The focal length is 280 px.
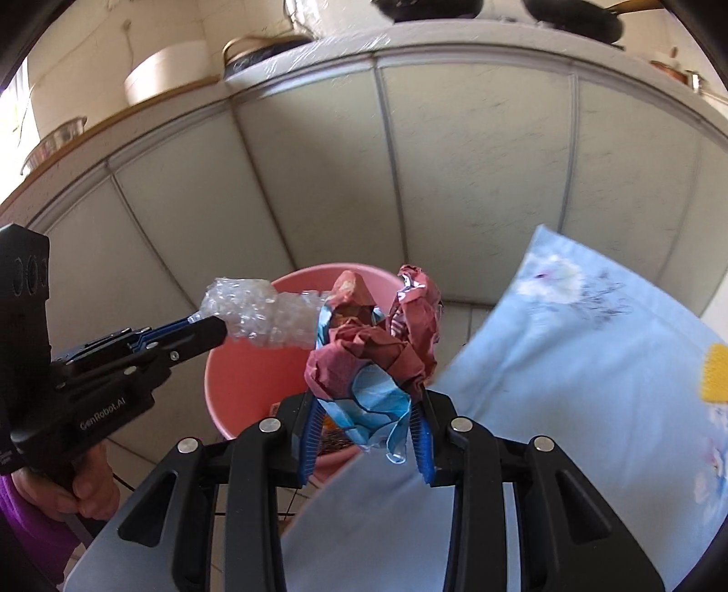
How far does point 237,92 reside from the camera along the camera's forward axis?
1.632 ft

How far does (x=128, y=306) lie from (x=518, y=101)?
839 millimetres

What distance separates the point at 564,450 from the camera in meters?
0.14

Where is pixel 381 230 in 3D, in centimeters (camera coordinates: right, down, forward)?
(4.1, -18.7, 71.4)

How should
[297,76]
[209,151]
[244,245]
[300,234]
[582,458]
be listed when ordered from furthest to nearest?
1. [300,234]
2. [244,245]
3. [209,151]
4. [297,76]
5. [582,458]

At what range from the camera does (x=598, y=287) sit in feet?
0.72

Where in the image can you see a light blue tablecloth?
(569, 364)

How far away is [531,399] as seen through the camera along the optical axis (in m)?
0.18

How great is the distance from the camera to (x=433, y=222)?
650mm

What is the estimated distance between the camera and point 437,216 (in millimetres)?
634

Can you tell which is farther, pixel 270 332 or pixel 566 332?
pixel 566 332

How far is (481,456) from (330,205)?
0.72 metres

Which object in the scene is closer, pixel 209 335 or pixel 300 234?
pixel 209 335

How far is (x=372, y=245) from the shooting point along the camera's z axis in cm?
76.0

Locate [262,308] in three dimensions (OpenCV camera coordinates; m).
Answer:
(-0.055, 0.004, 0.142)

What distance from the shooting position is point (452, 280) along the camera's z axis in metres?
0.76

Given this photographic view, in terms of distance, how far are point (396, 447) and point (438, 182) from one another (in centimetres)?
59.2

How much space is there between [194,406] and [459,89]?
89.2cm

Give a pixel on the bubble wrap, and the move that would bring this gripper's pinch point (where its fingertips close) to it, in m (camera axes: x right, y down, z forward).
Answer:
(260, 314), offset (-0.056, -0.030, 0.011)

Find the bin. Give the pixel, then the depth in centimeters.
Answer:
(246, 383), 28.8 centimeters
